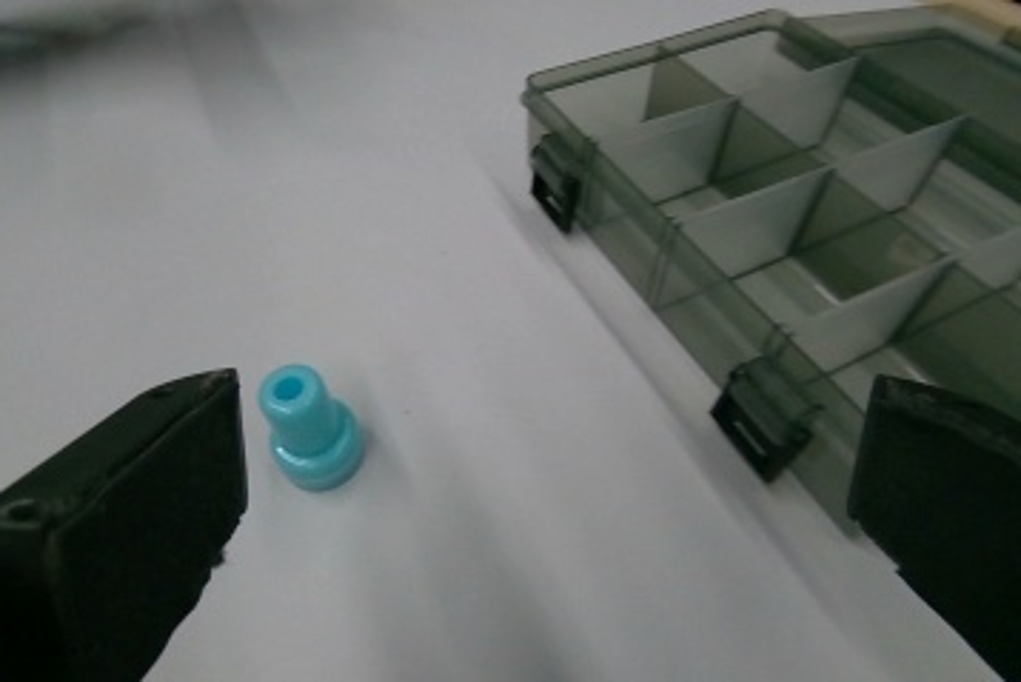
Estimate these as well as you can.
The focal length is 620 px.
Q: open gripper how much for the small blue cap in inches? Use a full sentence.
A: The breadth of the small blue cap is about 0.9 in.
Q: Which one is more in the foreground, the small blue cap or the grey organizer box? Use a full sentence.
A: Looking at the small blue cap and the grey organizer box, what sits nearer the lens is the small blue cap.
